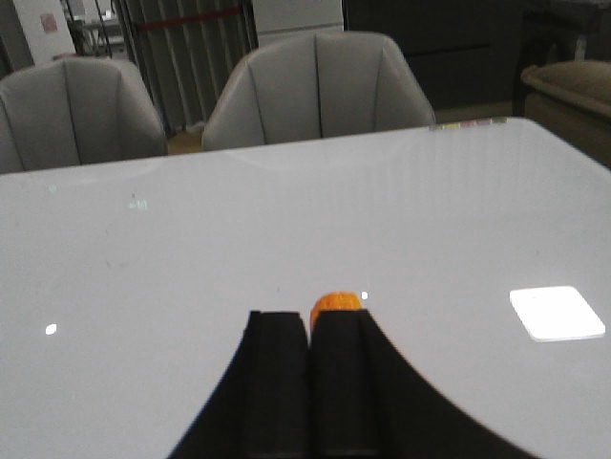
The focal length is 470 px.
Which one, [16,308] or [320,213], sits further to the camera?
[320,213]

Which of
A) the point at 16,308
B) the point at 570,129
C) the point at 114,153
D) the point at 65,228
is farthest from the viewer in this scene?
the point at 570,129

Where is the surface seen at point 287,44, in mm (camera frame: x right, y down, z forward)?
(-32, -379, 1029)

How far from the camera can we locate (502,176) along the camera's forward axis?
0.65 m

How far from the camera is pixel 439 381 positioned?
339 millimetres

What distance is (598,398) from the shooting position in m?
0.31

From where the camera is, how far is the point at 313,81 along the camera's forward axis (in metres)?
1.03

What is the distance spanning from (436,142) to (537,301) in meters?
0.45

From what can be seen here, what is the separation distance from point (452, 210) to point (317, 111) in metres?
0.54

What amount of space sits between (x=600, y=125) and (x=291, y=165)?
929 mm

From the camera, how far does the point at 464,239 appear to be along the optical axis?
0.51 metres

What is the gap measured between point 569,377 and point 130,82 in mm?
1077

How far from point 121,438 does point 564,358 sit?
319mm

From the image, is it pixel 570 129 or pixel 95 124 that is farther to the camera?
pixel 570 129

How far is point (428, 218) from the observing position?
56.1cm

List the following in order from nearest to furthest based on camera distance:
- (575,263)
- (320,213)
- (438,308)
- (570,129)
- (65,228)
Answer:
(438,308)
(575,263)
(320,213)
(65,228)
(570,129)

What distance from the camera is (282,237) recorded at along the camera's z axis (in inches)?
22.01

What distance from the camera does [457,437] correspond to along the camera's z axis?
7.4 centimetres

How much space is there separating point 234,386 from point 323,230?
47.3cm

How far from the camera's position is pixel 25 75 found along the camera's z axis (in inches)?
44.83

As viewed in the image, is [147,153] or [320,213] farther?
[147,153]

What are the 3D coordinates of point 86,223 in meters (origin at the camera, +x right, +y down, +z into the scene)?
(-0.303, 0.007, 0.663)

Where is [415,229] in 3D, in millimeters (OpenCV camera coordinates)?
(130, 12, 541)
